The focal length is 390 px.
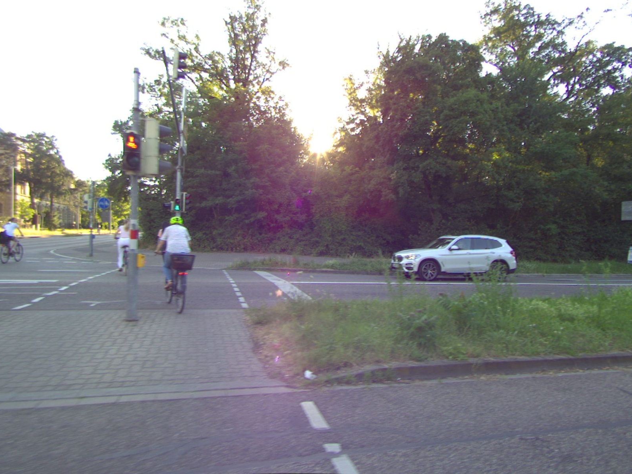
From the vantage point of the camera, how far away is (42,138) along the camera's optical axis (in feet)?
236

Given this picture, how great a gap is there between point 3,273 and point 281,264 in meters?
9.40

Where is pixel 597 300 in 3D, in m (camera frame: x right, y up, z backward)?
(5.39, -1.18, -7.72)

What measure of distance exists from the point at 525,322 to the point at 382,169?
16507mm

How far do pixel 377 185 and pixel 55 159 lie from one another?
71.0m

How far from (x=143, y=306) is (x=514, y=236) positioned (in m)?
22.4

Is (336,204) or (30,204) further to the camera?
(30,204)

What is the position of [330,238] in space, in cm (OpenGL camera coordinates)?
(86, -11, -2352)

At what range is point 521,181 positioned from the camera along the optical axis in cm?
2213

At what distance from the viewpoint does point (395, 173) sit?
2078 cm

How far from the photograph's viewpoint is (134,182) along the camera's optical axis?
19.5ft

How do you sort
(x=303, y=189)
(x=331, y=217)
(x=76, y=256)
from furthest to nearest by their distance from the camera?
(x=303, y=189), (x=331, y=217), (x=76, y=256)

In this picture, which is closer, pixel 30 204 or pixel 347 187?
pixel 347 187

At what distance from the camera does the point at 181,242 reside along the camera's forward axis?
6.84 m

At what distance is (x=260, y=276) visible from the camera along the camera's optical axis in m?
12.0

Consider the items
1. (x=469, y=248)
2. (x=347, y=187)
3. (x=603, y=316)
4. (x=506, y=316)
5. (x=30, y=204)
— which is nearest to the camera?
(x=506, y=316)

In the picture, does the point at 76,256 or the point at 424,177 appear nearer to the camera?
the point at 76,256

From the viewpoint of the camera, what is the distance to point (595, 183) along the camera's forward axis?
80.6ft

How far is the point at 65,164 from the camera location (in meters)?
73.5

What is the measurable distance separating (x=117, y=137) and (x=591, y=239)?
99.3 ft

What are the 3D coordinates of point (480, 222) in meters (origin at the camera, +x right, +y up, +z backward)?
(10.06, 0.84, -24.30)

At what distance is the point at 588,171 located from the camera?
22.4 metres

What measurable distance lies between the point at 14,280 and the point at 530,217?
25.4m
